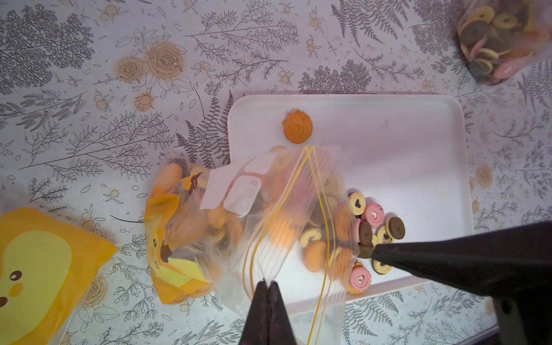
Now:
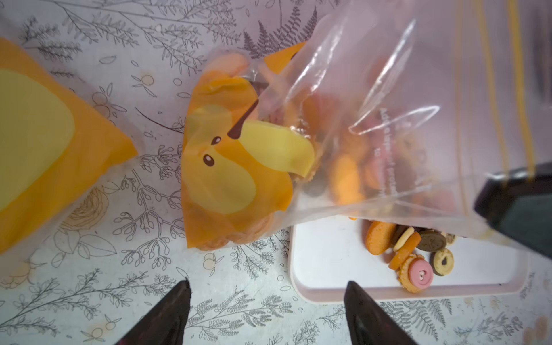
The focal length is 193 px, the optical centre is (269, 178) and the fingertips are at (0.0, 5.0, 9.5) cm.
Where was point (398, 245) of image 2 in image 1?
[330, 262]
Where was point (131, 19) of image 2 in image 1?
[94, 156]
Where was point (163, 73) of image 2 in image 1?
[124, 185]
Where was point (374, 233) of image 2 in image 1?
[309, 257]
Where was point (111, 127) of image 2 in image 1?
[96, 238]
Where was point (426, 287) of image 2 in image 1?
[366, 288]
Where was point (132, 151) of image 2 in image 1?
[112, 250]
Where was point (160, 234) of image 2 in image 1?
[145, 295]
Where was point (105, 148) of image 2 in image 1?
[93, 258]
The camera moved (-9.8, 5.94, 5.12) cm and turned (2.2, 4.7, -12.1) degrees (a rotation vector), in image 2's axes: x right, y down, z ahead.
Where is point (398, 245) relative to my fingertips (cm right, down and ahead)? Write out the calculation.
In image 1: (330, 262)
Lens distortion: small
Corrected for the turn = (330, 262) rotated by (-2.2, -4.7, 12.1) degrees = (295, 279)
Disparity in x = 295 - 398 = -103 px
Pixels from centre = 295 - 269 = 26 px
Depth = (focal length × move right - pixels from centre × move ahead) / disparity = (193 × (-9.8) - 26 × 5.12) / (-103) = (-1891.4 - 133.12) / (-103) = -2024.52 / (-103) = 19.7 cm
Right of the camera ≈ 13.3 cm
Down from the camera ≈ 6.4 cm
Offset = (right, down, depth) - fingertips = (13.3, 6.4, 19.7) - (0.0, 5.0, 9.5) = (13.3, 1.4, 10.2) cm
Between the fingers? no
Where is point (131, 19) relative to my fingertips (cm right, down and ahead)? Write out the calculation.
In image 1: (94, 156)
Lens distortion: small, but non-square pixels can throw off triangulation
Depth by eye ≈ 15.4 cm
Right of the camera ≈ -11.0 cm
Down from the camera ≈ -11.9 cm
Offset = (right, down, depth) - fingertips = (-11.0, -11.9, 15.4) - (0.0, 5.0, 9.5) = (-11.0, -16.9, 5.9) cm
Between the fingers? no
